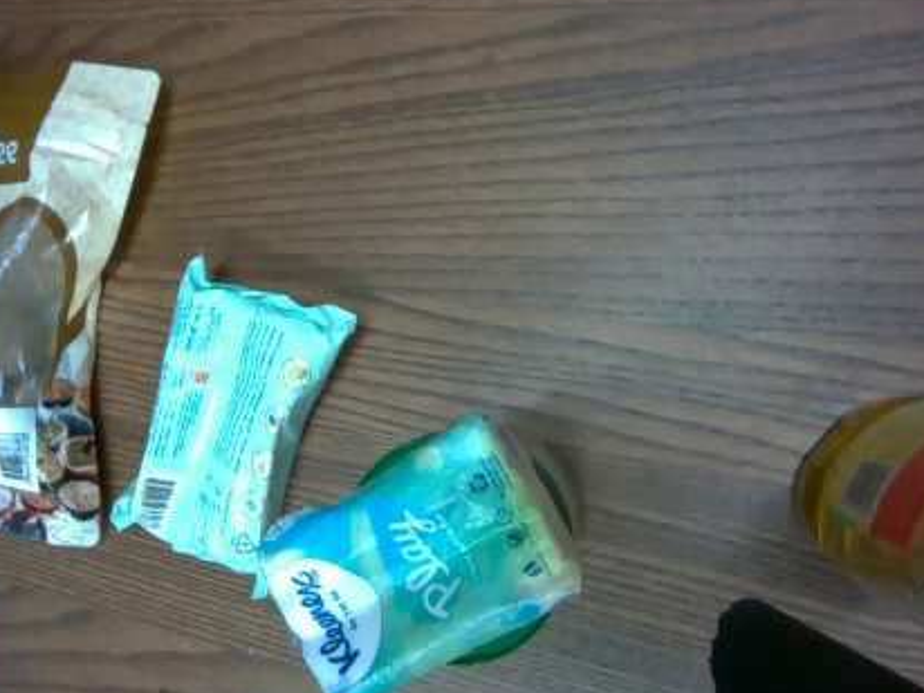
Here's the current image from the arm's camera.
Query: If the arm must grab whichever item is horizontally nearer the left edge of the image, which does it take, the green-and-white tissue pack at (431, 559) or the teal packet at (229, 404)?
Result: the teal packet
Query: A shout from the camera bounces off each object. Which of the green-and-white tissue pack at (431, 559) or the teal packet at (229, 404) sends its echo back slower?
Result: the teal packet
Query: If a person has spotted the teal packet at (229, 404), is looking rightward in the picture the right advice for finding the green-and-white tissue pack at (431, 559)?
Result: yes
Query: Relative to the teal packet at (229, 404), does the green-and-white tissue pack at (431, 559) belong to the background or the foreground of the shot?
Result: the foreground
